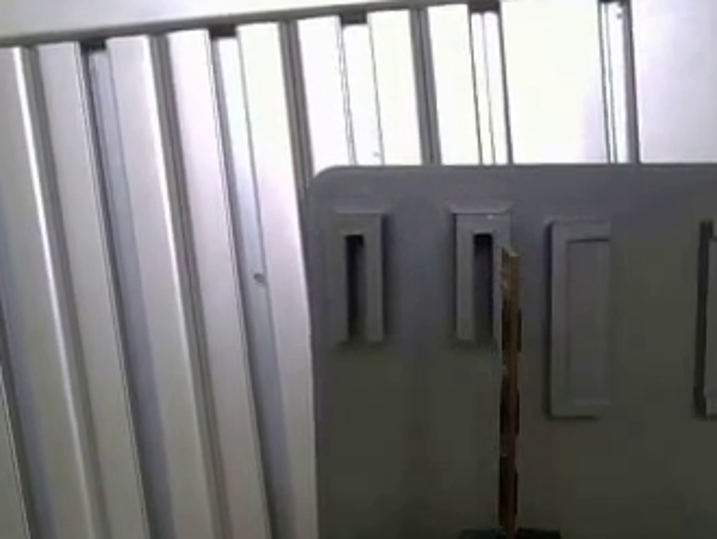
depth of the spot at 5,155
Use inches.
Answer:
10.9
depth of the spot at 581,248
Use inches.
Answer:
9.8
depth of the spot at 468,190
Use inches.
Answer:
10.0
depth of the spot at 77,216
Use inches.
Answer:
10.9
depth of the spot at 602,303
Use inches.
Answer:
9.9
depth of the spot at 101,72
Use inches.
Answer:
10.9
